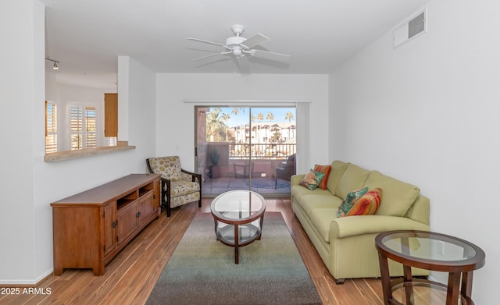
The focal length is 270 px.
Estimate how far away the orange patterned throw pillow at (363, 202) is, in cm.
268.0
